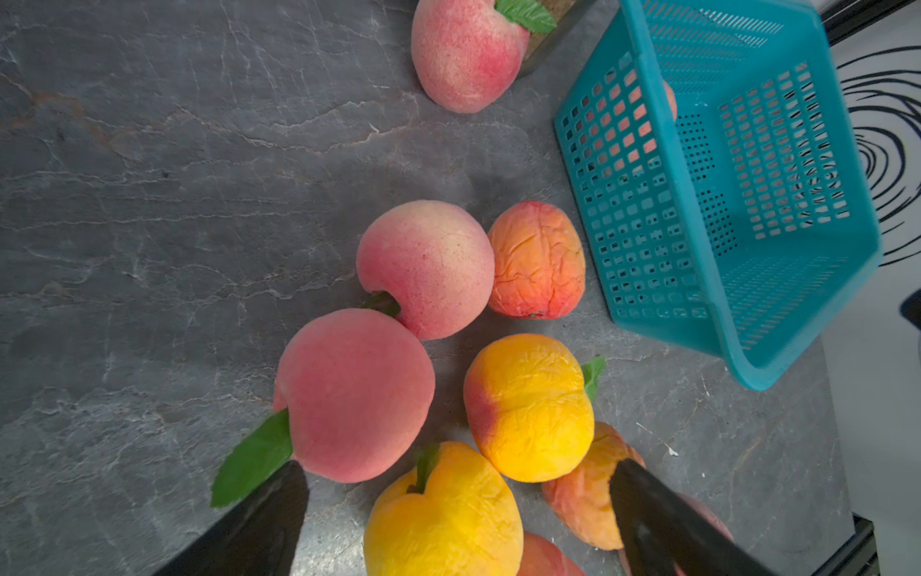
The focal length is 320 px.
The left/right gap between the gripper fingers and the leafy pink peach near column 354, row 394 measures 40 mm to the left.
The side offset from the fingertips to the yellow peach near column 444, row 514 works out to 6 mm to the left.
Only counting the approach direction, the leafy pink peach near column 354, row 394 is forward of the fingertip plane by 32 mm.
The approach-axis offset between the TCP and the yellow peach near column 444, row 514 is 23 mm.
